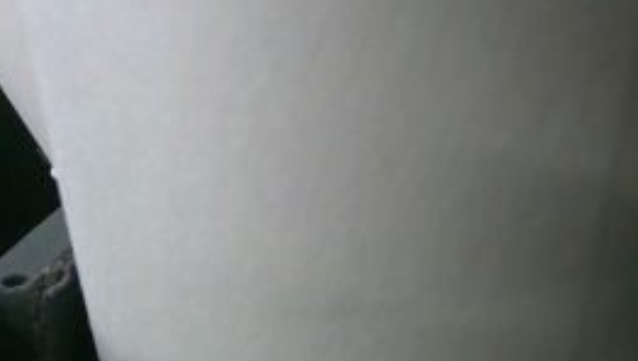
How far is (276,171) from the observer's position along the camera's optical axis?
4.7cm

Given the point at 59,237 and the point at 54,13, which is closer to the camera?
the point at 54,13

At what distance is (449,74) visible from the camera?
0.140 feet

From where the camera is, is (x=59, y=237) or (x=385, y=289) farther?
(x=59, y=237)

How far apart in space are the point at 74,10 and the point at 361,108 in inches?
1.08

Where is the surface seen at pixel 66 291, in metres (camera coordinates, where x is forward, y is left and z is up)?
(0.069, 0.033, -0.014)

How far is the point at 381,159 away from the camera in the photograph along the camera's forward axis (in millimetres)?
45

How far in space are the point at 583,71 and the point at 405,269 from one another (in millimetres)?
23

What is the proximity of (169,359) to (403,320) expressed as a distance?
0.027 m

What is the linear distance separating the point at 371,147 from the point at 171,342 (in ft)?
0.104

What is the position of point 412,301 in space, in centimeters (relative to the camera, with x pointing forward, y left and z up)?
(5.1, -0.9, -1.1)

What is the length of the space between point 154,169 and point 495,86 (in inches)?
1.23

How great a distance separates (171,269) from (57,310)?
0.076 ft

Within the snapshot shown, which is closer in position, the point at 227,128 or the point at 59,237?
the point at 227,128

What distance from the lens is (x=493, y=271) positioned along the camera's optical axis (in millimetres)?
50

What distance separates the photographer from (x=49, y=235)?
0.247ft

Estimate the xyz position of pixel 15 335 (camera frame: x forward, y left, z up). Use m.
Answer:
(0.064, 0.037, -0.019)

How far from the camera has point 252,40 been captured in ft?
0.141

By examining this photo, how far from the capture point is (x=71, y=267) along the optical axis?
7.1cm

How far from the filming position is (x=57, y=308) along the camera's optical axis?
6.6 cm

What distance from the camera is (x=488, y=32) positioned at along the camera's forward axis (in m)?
0.041
